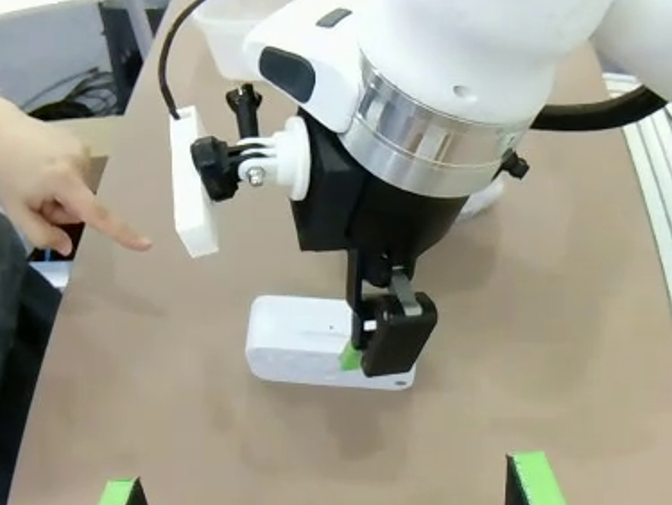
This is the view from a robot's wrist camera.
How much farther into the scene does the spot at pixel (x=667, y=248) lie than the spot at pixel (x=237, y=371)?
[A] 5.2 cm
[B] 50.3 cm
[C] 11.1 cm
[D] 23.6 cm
D
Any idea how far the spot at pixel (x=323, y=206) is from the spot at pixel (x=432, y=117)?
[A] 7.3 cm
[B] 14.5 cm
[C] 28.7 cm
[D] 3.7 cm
A
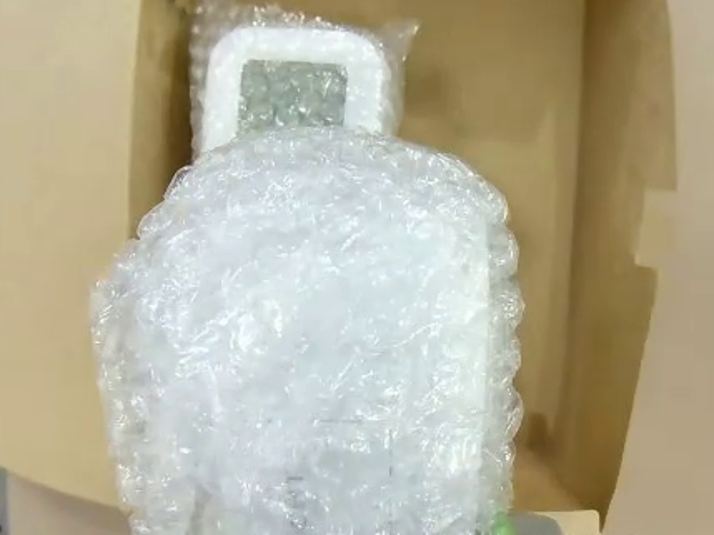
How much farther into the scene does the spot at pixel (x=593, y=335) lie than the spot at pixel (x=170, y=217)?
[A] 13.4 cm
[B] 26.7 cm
A
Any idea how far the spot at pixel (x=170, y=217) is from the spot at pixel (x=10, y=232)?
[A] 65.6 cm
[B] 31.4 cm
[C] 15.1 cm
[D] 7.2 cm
C
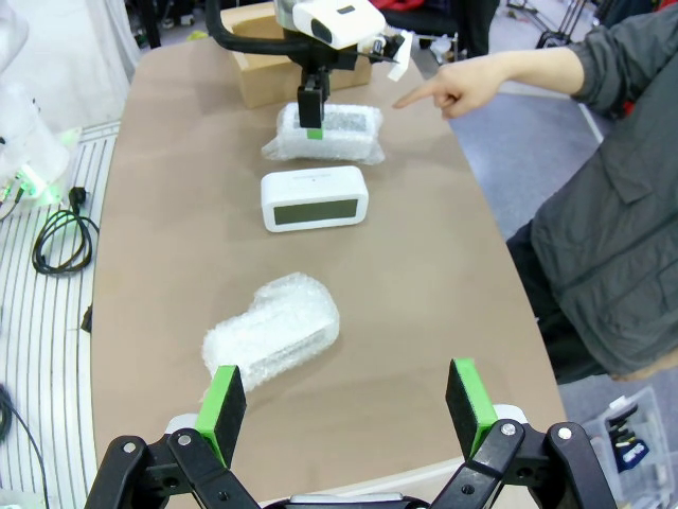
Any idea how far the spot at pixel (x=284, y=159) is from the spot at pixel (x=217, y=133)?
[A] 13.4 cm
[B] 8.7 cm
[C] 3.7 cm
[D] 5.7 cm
A
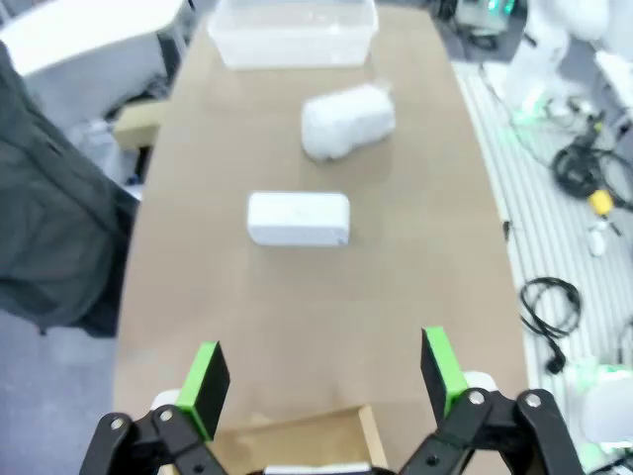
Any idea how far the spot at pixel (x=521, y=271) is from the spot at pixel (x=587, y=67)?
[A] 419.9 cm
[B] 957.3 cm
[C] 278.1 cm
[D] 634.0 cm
C
